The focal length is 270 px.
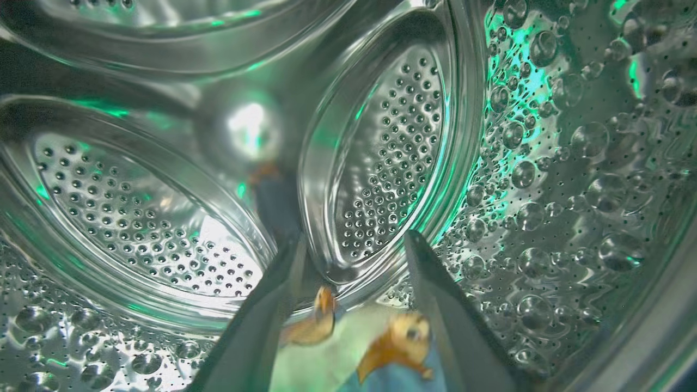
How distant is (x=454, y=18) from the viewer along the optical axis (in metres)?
0.223

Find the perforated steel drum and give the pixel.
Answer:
[381,158]
